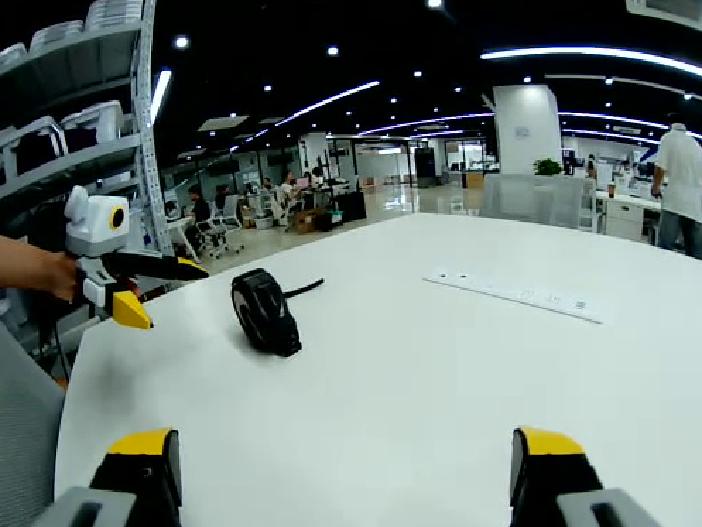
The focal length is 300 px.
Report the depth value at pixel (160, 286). 95.3 cm
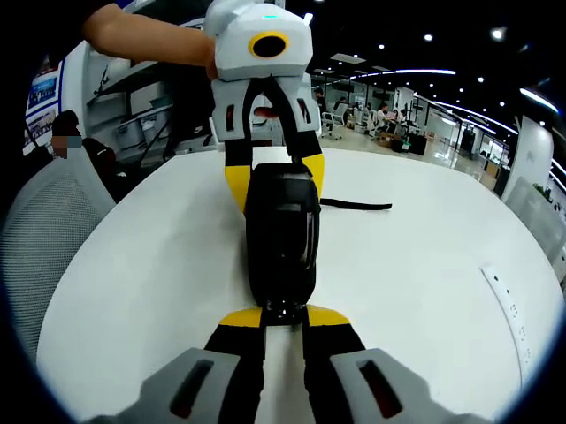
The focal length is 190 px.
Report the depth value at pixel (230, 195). 26.0 cm
